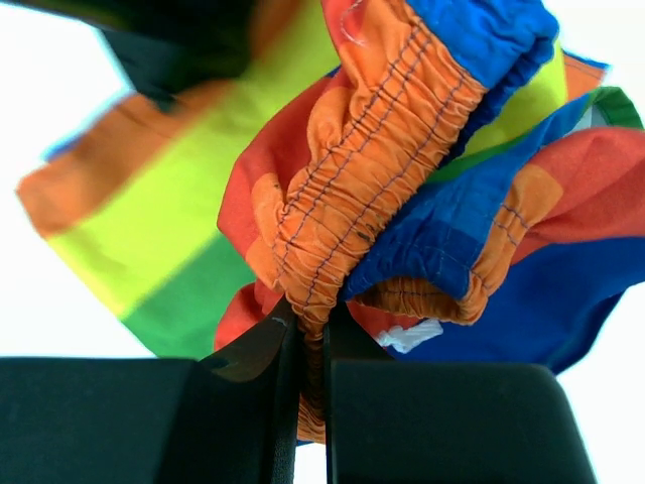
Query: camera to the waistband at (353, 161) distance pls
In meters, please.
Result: Roughly 0.10 m from the viewpoint.
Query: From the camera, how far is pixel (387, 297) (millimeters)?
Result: The camera is 128 mm from pixel (387, 297).
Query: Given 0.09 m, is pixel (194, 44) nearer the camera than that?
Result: No.
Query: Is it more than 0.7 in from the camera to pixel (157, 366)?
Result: Yes.
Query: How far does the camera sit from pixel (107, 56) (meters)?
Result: Depth: 0.27 m.
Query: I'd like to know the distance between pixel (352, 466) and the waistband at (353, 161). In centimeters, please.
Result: That's roughly 8 cm.
